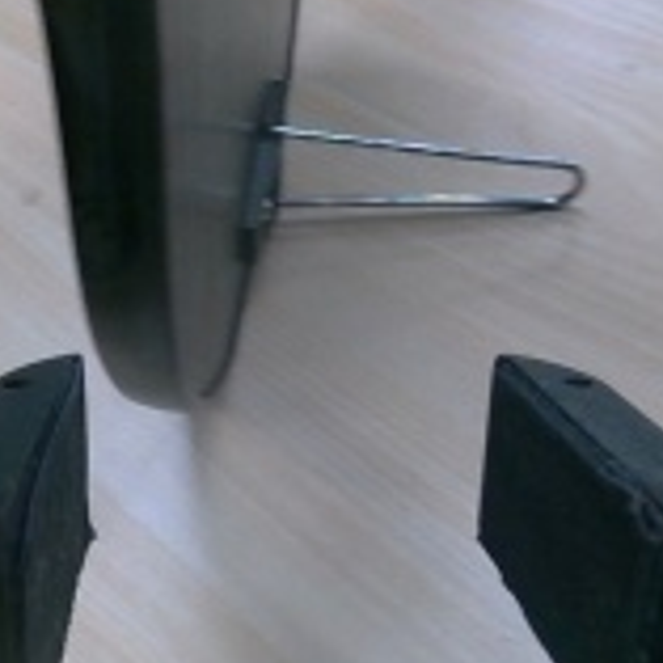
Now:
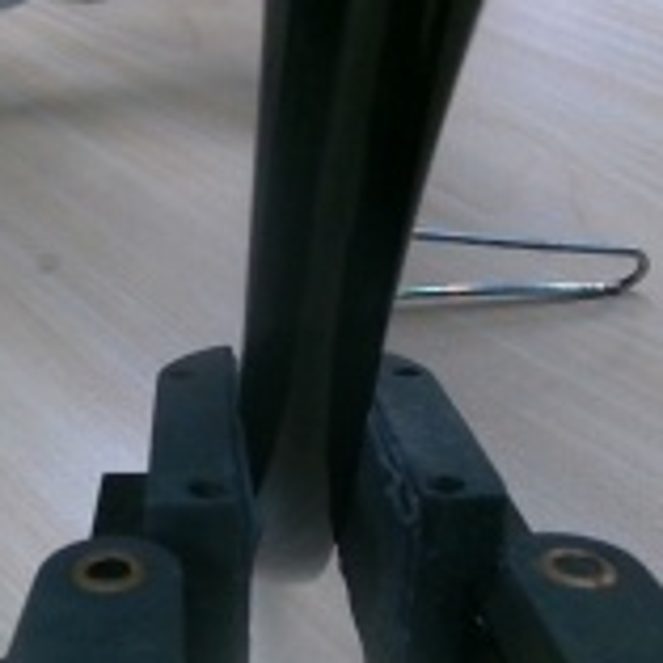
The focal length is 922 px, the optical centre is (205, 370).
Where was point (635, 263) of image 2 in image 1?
[573, 179]
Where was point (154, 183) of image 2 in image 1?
hidden
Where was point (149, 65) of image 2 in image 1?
hidden
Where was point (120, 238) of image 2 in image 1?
hidden
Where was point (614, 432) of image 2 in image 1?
[544, 328]
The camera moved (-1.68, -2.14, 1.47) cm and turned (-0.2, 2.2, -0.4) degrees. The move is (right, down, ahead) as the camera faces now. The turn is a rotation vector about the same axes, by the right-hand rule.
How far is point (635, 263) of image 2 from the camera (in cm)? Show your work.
Match in image 1: (573, 179)
Lens distortion: small
Without the rotation = (573, 179) rotated by (0.2, -2.2, 0.4) degrees = (534, 181)
Parallax in x = 534 - 635 = -101 px
Pixels from centre = 534 - 205 = 329 px
Depth = (focal length * move right - pixels from centre * move ahead) / parallax = (922 * (-1.68) - 329 * 1.47) / (-101) = (-1548.96 - 483.63) / (-101) = -2032.59 / (-101) = 20.1 cm
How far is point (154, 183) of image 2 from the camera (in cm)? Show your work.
Match in image 1: hidden, so can't triangulate
Depth ≈ 24.8 cm
